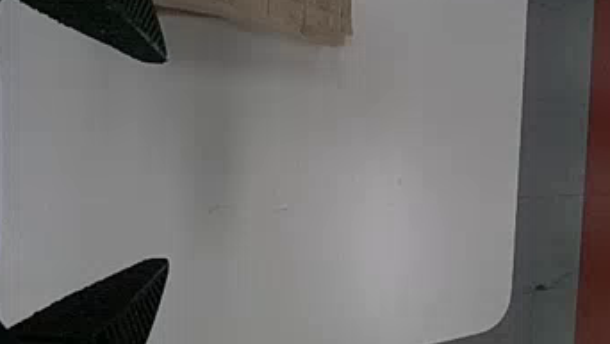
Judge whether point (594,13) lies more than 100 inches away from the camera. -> no
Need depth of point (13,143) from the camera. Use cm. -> 23.9 centimeters, roughly.
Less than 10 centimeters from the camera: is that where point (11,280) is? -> no
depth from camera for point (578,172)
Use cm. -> 176.9 centimeters from the camera.
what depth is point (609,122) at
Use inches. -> It's roughly 72.8 inches from the lens.
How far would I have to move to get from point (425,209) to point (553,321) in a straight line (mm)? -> They're about 1877 millimeters apart.
